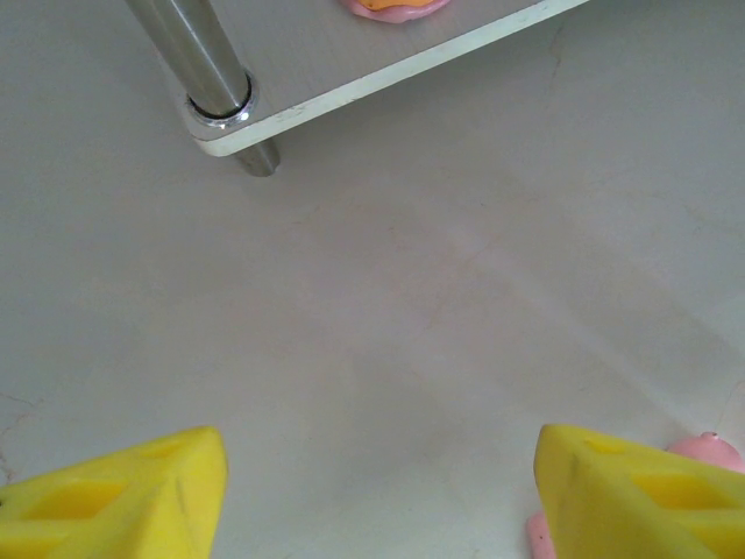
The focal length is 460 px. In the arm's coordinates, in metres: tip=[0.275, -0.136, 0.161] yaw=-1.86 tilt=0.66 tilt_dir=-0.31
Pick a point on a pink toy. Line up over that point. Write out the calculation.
Pink toy: pixel (704, 448)
Going straight down, the gripper lands at: (377, 406)
Error right in the picture ≈ 0.159 m
Error up in the picture ≈ -0.022 m
Picture right, in the arm's axes = (cos(yaw), sin(yaw)) = (cos(-1.86), sin(-1.86)) = (-0.285, -0.958)
Picture up, in the arm's axes = (-sin(yaw), cos(yaw)) = (0.958, -0.285)
Move = error right * picture right + error up * picture up = 0.159 * (-0.285, -0.958) + (-0.022) * (0.958, -0.285) = (-0.066, -0.146) m
Goal = tip + move = (0.275, -0.136) + (-0.066, -0.146) = (0.209, -0.282) m
Length of the move = sqrt((-0.066)^2 + (-0.146)^2) = 0.160 m
Lined up to begin with (within 0.02 m)? 0.160 >= 0.02, so no
